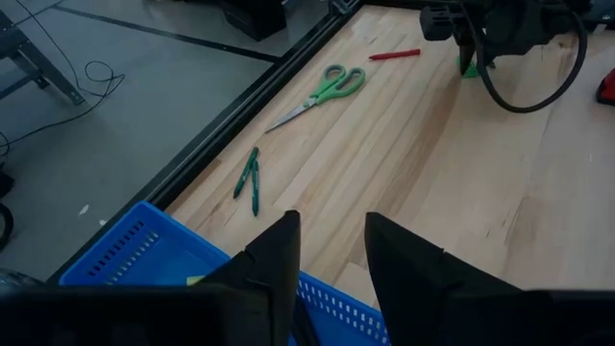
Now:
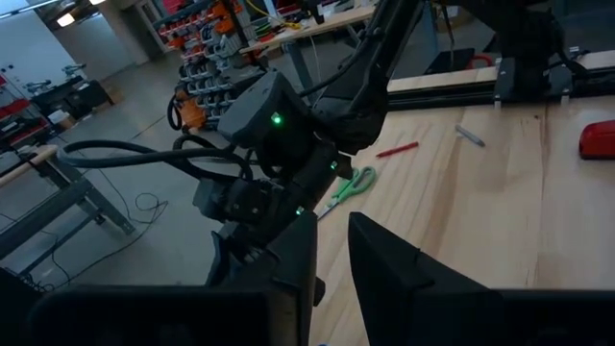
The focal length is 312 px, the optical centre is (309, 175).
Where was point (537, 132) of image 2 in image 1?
[557, 62]
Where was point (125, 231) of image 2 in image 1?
[73, 100]
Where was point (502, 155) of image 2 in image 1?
[511, 82]
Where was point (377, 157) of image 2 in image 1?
[370, 59]
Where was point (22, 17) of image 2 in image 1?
out of view
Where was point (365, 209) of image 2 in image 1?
[347, 114]
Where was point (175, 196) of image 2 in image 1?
[134, 70]
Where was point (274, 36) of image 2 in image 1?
out of view
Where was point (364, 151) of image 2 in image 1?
[356, 49]
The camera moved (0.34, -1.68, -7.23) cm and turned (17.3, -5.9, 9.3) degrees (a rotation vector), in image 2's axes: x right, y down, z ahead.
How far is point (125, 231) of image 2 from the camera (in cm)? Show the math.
Match in image 1: (73, 100)
Lens distortion: small
Corrected for the turn = (73, 100) rotated by (-17.3, 5.9, -9.3) degrees = (121, 231)
Parallax in x = 121 - 125 = -4 px, too small to triangulate
Depth ≈ 252.3 cm
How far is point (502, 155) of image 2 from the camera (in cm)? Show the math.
Match in image 1: (511, 82)
Lens distortion: small
Corrected for the turn = (511, 82) rotated by (-17.3, 5.9, -9.3) degrees = (535, 142)
Parallax in x = 535 - 502 = 33 px
Pixels from centre = 535 - 309 = 226 px
Depth = (focal length · move right - pixels from centre · move ahead) / parallax = (312 · 0.34 - 226 · (-7.23)) / 33 = (106.08 - (-1633.98)) / 33 = 1740.06 / 33 = 52.7 cm
